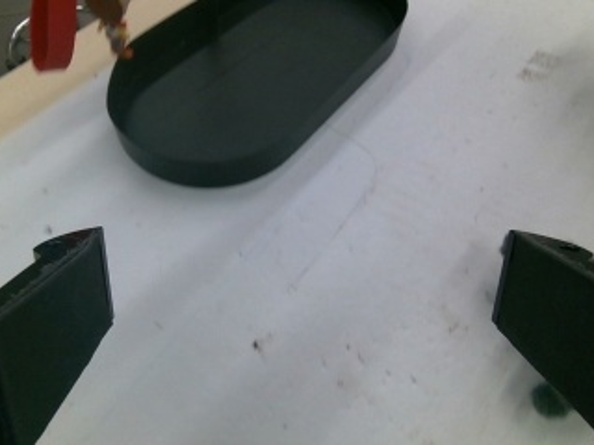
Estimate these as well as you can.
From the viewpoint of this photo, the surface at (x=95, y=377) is 8.2 inches away.
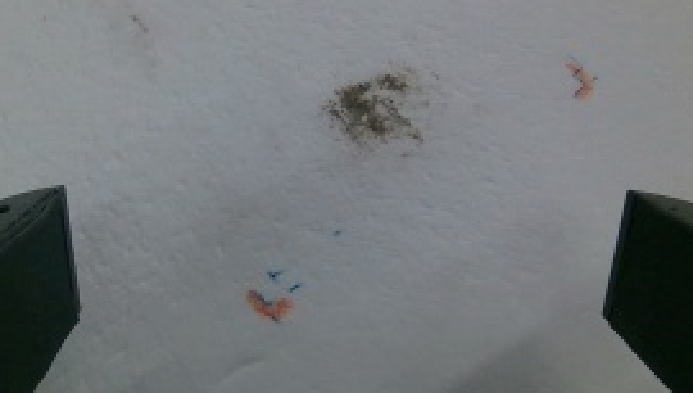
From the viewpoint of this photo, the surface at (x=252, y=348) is 4.5 inches away.
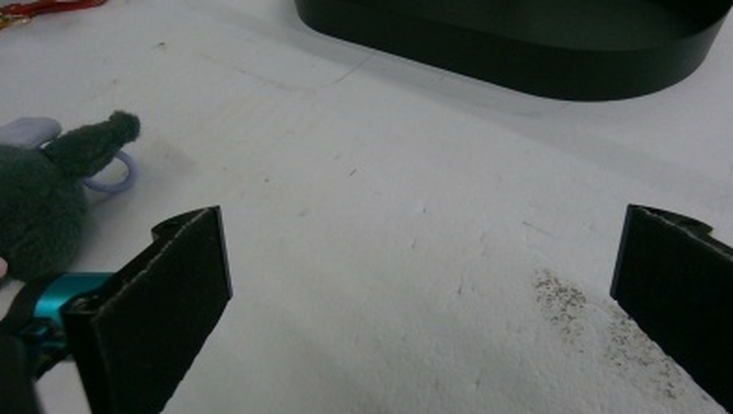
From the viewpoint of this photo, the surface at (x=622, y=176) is 7.0 inches away.
